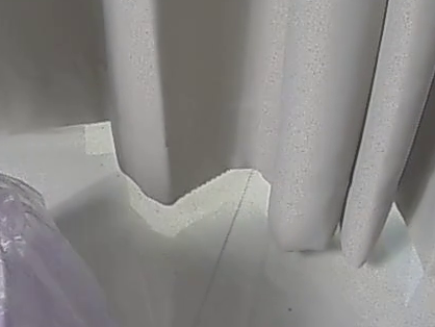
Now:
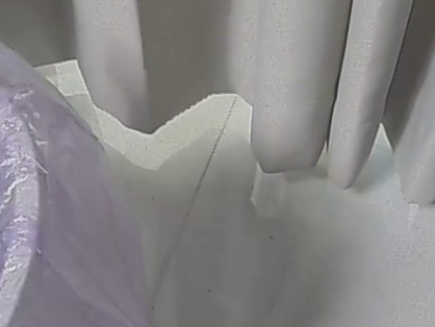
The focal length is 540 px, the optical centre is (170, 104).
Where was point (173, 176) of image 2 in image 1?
[192, 246]
